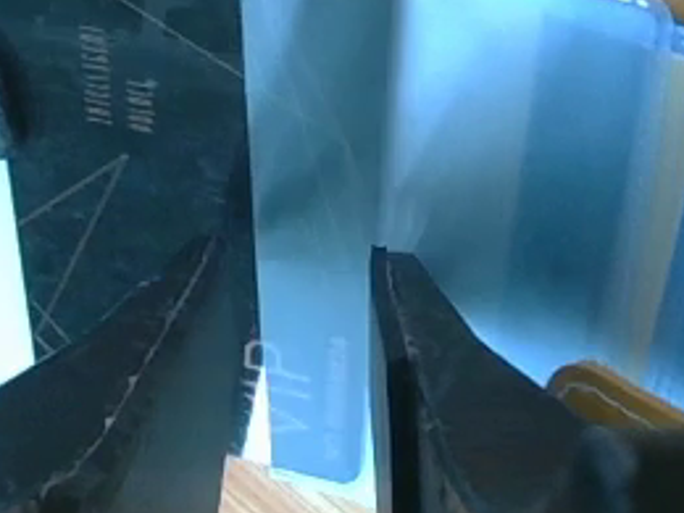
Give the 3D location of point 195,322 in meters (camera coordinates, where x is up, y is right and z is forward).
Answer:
(-0.007, -0.015, 0.121)

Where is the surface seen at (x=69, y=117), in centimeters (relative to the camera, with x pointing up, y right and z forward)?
(1.9, -3.7, 15.3)

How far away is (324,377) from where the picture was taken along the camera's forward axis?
16.6 cm

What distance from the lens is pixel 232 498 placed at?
224 mm

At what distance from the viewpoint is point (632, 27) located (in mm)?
116

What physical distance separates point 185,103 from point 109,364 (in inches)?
2.12

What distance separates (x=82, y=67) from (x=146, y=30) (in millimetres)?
12

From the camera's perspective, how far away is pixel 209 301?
0.425ft

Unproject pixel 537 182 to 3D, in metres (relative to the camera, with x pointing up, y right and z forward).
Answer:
(0.009, 0.023, 0.131)

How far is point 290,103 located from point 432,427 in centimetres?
6.5

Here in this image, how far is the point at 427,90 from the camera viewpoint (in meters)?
0.133

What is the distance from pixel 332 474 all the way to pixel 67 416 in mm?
93

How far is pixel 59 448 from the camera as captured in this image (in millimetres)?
83

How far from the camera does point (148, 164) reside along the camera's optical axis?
154 mm

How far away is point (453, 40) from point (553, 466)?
0.063m

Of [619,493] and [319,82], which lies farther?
[319,82]

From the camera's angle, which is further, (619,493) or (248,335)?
(248,335)

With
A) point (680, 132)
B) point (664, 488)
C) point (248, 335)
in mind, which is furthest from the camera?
point (248, 335)

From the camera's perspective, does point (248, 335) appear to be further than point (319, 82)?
Yes

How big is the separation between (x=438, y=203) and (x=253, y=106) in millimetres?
27

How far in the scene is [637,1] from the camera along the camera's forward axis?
0.115m

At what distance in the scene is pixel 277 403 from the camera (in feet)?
0.565

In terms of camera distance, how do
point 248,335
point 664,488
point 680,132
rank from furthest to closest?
1. point 248,335
2. point 680,132
3. point 664,488
